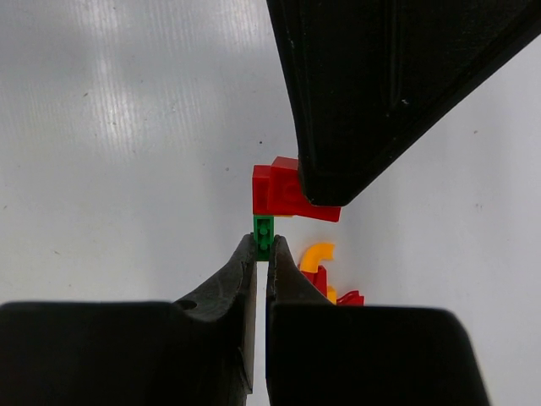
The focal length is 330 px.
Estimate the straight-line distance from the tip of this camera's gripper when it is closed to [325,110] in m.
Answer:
0.08

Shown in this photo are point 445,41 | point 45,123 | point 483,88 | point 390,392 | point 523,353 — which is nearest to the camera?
point 390,392

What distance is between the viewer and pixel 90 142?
0.988 feet

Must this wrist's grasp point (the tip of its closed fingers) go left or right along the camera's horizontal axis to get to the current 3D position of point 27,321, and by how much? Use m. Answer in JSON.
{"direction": "left", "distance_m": 0.020}

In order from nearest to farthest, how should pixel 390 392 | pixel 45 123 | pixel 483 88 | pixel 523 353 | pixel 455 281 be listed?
1. pixel 390 392
2. pixel 45 123
3. pixel 483 88
4. pixel 455 281
5. pixel 523 353

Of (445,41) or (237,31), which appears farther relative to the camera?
(237,31)

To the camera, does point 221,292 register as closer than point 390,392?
No

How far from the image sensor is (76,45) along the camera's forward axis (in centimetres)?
28.8

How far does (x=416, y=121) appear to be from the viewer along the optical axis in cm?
7.7

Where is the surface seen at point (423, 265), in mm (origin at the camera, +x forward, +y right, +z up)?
(370, 164, -72)

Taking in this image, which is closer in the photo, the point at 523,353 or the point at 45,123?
the point at 45,123

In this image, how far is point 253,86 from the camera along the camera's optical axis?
1.036ft

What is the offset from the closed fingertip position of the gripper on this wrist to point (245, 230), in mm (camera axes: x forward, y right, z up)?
(185, -26, -11)

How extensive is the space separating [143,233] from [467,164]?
349 millimetres

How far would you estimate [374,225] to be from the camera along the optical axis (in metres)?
0.35

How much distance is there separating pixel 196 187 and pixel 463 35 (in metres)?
0.28

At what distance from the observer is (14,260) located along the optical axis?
1.000 ft

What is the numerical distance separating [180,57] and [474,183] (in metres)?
0.33

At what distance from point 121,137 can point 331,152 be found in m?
0.27

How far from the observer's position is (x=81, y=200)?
0.31 meters

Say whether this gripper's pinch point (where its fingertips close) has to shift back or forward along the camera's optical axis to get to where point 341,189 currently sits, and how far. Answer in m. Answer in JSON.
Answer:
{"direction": "back", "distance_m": 0.054}

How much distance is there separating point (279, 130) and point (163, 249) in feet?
0.53

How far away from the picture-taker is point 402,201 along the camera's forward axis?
14.01 inches

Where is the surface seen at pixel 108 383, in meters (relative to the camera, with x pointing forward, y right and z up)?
(0.030, -0.015, -0.016)

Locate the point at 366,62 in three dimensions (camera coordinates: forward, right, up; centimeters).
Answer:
(7.2, 2.0, 3.0)

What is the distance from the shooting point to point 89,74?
0.29 m

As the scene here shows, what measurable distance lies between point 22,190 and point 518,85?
1.678ft
